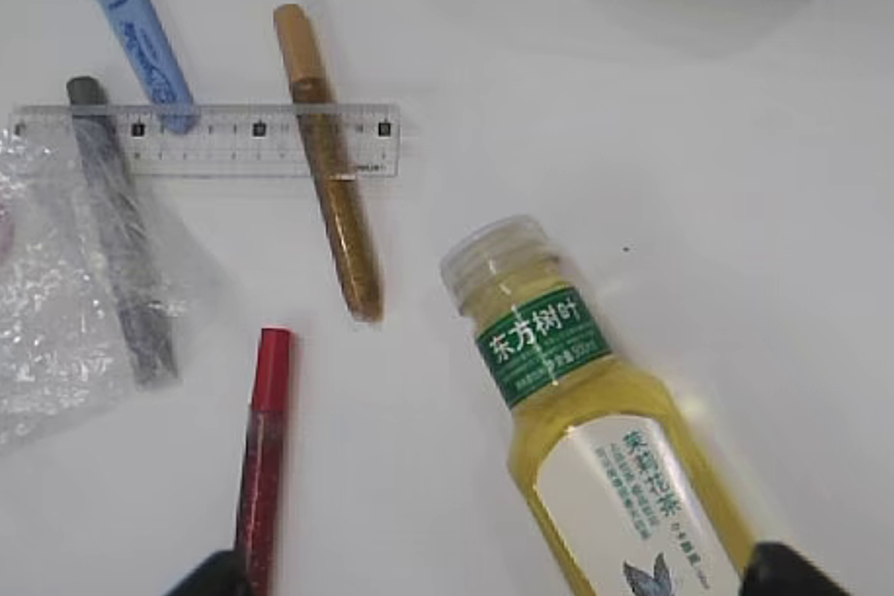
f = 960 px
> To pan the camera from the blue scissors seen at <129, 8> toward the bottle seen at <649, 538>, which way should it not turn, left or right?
Left
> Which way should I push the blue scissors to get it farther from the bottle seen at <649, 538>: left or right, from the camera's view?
Left
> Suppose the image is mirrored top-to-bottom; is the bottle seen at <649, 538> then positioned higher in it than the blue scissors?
Yes
